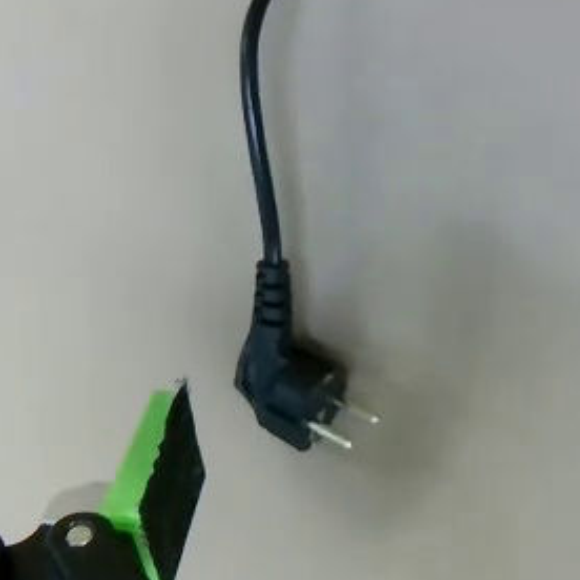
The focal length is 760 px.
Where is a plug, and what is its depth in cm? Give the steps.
Position in the image: (293, 387)
Edge pixels: (242, 392), (314, 349)
Size in the image = sqrt((314 - 242)^2 + (392 - 349)^2) = 84 px
Physical size ≈ 3.1 cm
Distance from the camera = focal length * physical size / size in the image = 760 * 3.1 / 84 = 28.0 cm
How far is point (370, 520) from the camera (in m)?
0.286
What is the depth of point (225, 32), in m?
0.297
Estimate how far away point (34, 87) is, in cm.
30.7
